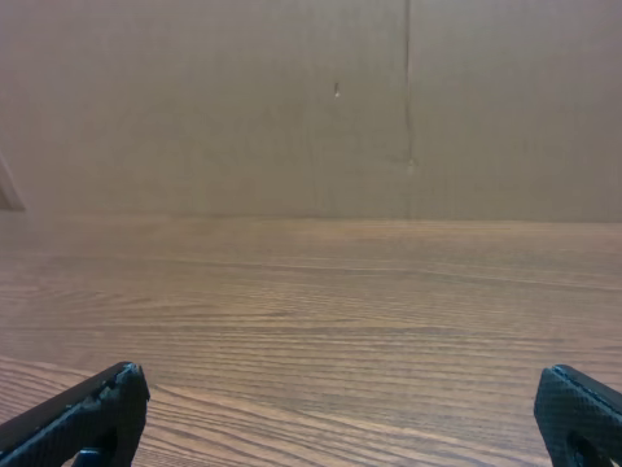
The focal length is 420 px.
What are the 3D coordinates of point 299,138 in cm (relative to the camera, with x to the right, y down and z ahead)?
(-1.5, -14.3, 63.6)

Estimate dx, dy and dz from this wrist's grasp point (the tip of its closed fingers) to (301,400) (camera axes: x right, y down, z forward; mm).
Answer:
(-14, 100, 246)

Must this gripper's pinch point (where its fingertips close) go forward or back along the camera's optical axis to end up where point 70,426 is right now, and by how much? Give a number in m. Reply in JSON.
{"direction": "back", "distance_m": 0.022}

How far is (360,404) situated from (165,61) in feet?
1.903

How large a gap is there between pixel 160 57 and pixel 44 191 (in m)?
0.431

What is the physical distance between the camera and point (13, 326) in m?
0.512

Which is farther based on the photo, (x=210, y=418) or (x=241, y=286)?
(x=241, y=286)

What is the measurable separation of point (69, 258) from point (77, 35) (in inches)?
14.03

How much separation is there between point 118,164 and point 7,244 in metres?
0.235

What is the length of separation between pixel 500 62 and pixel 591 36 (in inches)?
3.86

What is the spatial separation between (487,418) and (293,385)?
15.5cm

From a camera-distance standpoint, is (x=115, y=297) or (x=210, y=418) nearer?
(x=210, y=418)

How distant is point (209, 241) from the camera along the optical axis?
66.0 cm

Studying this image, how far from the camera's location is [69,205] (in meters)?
0.889

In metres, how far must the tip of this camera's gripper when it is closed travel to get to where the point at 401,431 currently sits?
0.238

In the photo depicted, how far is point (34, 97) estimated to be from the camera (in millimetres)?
789

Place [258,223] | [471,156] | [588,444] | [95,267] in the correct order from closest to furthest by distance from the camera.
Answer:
[588,444] < [471,156] < [95,267] < [258,223]

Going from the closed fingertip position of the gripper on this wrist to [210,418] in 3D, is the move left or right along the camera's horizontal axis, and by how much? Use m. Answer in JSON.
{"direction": "left", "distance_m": 0.086}

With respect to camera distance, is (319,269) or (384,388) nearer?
(384,388)

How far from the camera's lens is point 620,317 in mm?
367

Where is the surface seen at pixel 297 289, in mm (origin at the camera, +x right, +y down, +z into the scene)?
(-15, 66, 495)

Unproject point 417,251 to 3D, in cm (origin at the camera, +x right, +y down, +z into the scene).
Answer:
(14.0, 2.3, 53.9)

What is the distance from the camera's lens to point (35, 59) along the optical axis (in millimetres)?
747

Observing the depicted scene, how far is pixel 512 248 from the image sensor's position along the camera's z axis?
50.6 centimetres

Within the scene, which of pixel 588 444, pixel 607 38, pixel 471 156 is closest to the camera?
pixel 588 444

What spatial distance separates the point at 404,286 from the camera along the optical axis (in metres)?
0.467

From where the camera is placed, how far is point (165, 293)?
1.741 feet
